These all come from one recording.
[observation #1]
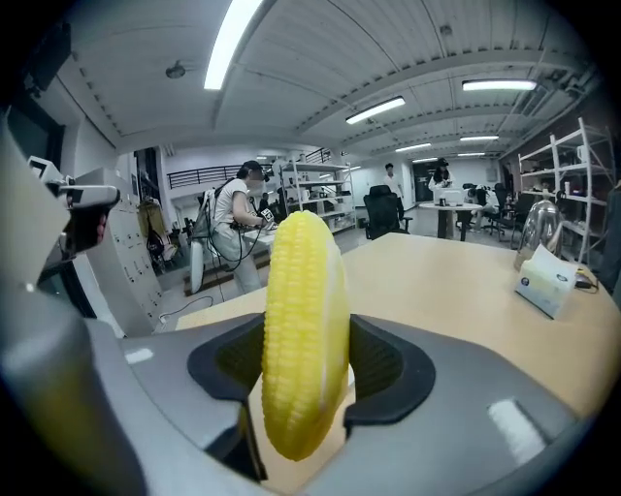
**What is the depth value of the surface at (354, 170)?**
Around 5.30 m.

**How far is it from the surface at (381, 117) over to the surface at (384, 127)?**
Around 0.26 m.

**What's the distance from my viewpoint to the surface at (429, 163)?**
Around 4.20 m.

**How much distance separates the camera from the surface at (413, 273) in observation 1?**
Around 0.38 m.

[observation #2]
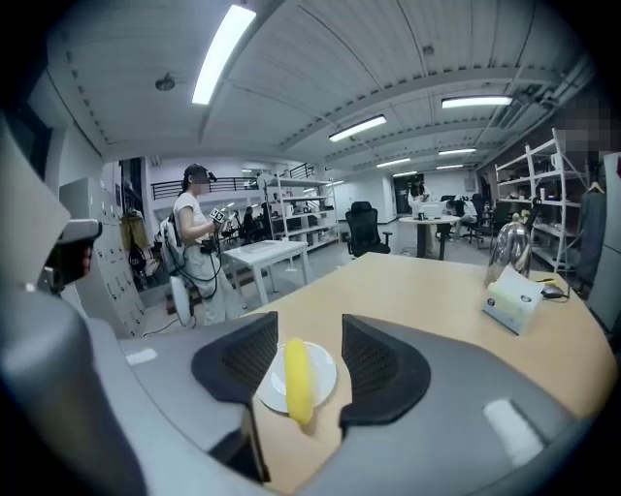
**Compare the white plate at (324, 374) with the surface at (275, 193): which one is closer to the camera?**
The white plate at (324, 374).

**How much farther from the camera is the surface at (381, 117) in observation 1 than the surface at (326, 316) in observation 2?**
2.31 m.

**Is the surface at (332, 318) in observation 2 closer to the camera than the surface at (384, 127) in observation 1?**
Yes.

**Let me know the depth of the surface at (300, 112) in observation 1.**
Around 2.42 m.

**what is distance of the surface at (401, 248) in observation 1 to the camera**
Around 0.57 m.

